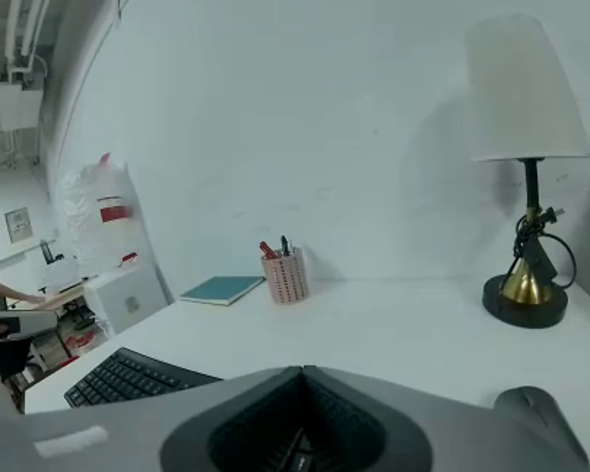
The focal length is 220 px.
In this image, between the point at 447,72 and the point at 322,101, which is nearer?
the point at 447,72

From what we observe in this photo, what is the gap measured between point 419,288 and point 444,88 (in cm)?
36.0

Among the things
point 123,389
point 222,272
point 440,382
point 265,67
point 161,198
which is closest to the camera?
point 440,382

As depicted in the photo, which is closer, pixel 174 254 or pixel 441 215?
pixel 441 215

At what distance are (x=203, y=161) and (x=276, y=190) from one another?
10.39 inches

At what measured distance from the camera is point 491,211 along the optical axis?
0.308 m

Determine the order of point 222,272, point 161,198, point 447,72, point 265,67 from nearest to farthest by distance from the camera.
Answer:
1. point 447,72
2. point 265,67
3. point 222,272
4. point 161,198

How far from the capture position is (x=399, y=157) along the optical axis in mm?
368

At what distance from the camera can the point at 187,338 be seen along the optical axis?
1.225 feet

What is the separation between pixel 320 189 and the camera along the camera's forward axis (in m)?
0.458

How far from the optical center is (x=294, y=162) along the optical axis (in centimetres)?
47.1

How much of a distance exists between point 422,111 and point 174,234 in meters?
0.832

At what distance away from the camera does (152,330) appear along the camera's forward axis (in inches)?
16.57

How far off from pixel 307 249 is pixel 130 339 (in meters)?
0.457

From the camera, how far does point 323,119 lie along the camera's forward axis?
41.6 cm

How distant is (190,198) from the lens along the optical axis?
2.210ft

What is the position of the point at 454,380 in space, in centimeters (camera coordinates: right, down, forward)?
(16.6, 14.8, 16.9)

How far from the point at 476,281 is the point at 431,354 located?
215mm

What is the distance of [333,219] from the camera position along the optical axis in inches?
18.13

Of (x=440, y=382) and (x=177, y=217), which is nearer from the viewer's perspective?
(x=440, y=382)

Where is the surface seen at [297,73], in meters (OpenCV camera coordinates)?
(0.003, -0.342, 0.413)

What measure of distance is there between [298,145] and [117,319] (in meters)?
0.940

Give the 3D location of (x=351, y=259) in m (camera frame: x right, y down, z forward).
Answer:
(0.121, 0.050, 0.462)
